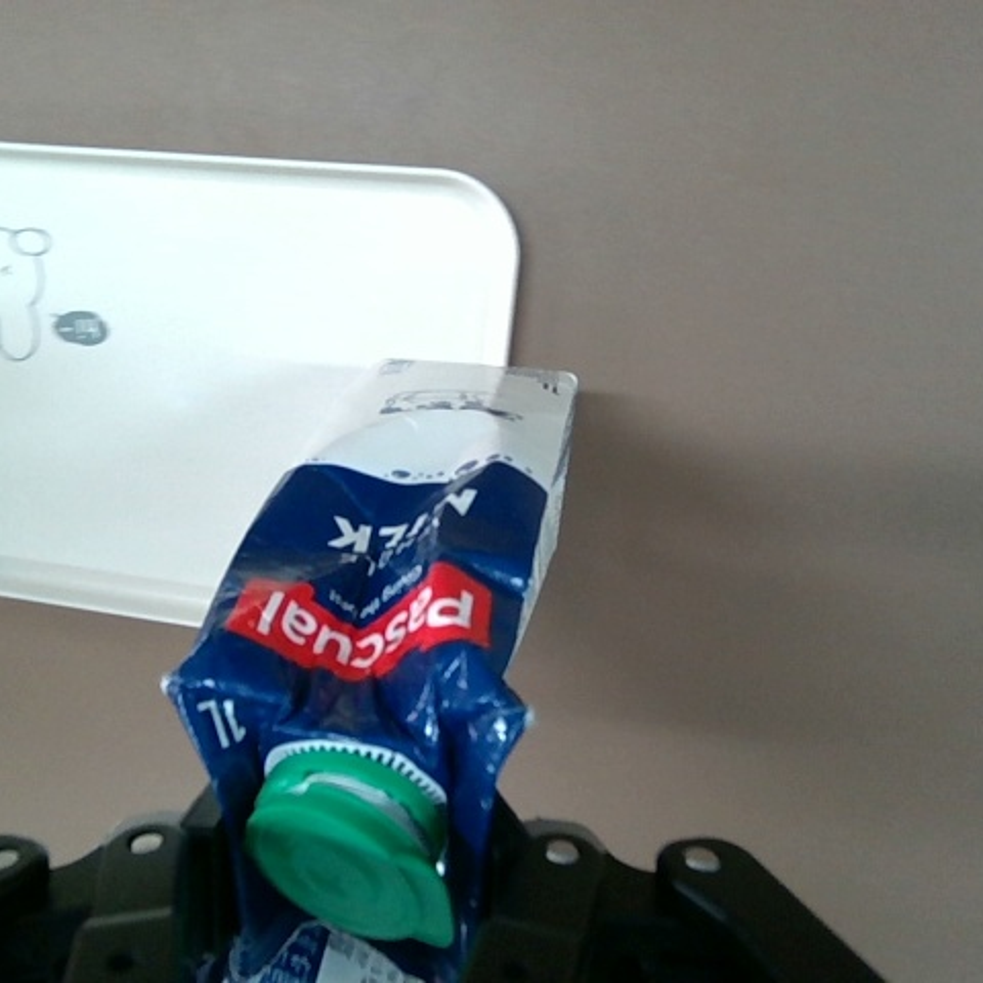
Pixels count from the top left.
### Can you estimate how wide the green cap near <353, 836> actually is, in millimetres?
31

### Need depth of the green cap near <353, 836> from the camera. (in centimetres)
11.2

